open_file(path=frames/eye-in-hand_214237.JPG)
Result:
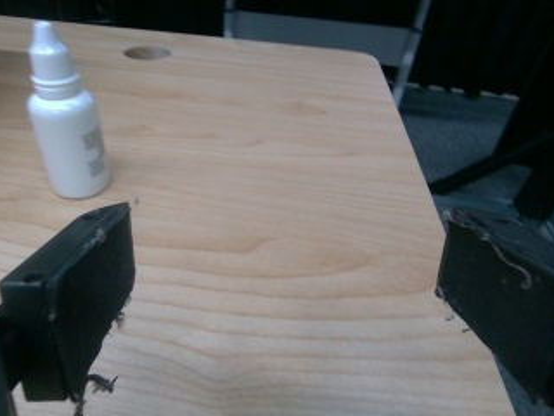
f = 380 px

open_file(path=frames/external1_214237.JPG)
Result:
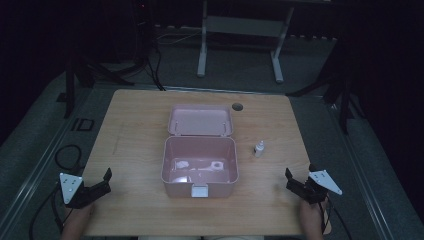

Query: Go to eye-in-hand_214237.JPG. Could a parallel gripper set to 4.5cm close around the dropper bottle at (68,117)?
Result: Yes.
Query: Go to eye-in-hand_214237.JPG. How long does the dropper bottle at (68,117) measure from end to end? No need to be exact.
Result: The true length of the dropper bottle at (68,117), not its pixel size, is 8cm.
